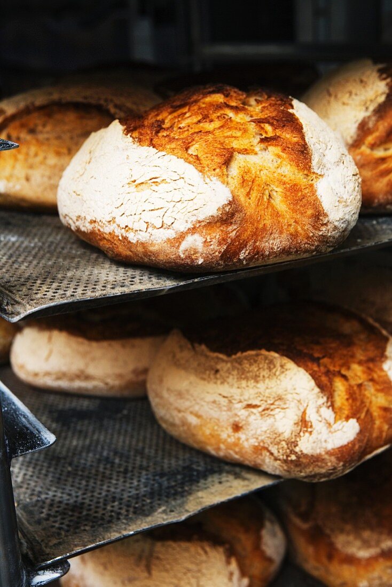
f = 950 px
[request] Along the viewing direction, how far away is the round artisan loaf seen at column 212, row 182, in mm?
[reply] I'd say 814 millimeters.
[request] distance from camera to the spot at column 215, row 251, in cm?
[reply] Somewhere near 81.2 centimeters.
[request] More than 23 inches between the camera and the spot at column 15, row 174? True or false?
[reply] True
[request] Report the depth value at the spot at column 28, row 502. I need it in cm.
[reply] Depth: 92.9 centimeters.
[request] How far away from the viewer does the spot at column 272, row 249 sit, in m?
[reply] I'd estimate 0.836 meters.
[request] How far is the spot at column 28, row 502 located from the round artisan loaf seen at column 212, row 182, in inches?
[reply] I'd say 14.5 inches.
